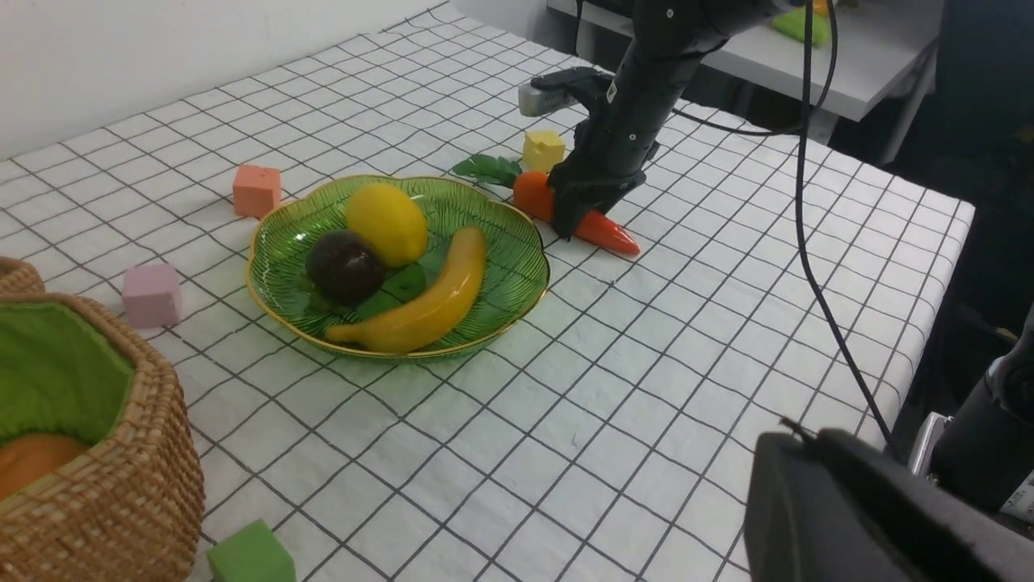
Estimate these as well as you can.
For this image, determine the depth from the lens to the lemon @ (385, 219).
Depth: 61.5 centimeters.
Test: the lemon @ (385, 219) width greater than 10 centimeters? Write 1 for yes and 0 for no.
0
